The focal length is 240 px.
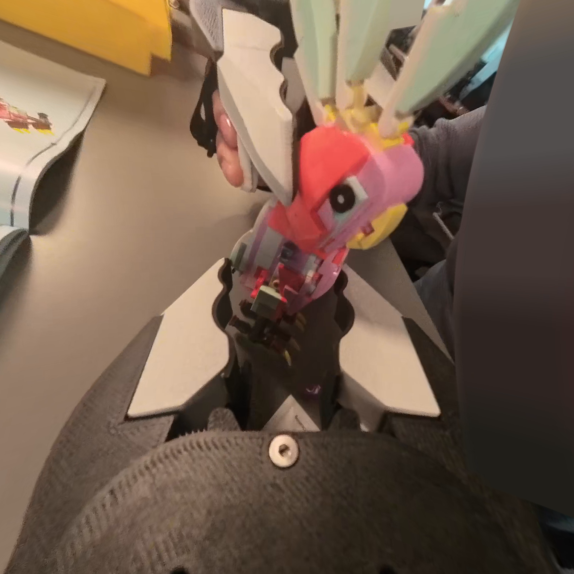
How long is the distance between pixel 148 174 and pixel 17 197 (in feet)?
0.28

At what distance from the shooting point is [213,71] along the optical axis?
0.12 meters

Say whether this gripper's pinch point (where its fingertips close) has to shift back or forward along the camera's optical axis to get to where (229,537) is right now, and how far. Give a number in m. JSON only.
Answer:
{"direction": "back", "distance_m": 0.113}

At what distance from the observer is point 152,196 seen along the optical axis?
18.7 cm

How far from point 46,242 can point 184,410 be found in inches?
5.77

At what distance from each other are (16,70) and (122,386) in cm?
28.6

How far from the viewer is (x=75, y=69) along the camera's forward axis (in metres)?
0.22

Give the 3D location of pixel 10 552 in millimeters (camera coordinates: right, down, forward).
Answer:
(-95, 91, 83)

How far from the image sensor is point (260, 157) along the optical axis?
83mm

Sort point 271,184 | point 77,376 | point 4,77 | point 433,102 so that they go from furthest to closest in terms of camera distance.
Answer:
point 433,102 → point 4,77 → point 77,376 → point 271,184

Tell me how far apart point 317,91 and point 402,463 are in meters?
0.10

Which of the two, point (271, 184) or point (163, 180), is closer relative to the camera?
point (271, 184)

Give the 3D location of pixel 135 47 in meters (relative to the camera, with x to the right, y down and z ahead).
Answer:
(-0.147, -0.233, 0.234)

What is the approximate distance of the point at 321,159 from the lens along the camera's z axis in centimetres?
7.1

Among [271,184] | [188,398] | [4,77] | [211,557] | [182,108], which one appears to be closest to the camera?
[211,557]

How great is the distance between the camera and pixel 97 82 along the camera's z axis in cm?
22.4

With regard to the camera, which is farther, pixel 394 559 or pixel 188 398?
pixel 188 398

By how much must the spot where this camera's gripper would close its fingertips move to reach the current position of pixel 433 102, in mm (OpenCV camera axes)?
(1329, -1649, 2026)

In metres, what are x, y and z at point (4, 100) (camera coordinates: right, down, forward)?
(-0.198, -0.131, 0.169)

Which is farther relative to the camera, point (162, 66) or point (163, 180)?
point (162, 66)

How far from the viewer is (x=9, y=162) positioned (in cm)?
13.5

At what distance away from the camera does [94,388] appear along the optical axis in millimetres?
67

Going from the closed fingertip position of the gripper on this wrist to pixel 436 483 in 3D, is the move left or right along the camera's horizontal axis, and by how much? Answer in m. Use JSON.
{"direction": "right", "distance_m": 0.028}

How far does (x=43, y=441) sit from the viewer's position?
0.325 ft

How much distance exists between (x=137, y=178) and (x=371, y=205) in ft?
0.65

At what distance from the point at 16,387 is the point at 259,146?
14.2 centimetres

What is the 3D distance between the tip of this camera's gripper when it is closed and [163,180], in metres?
0.14
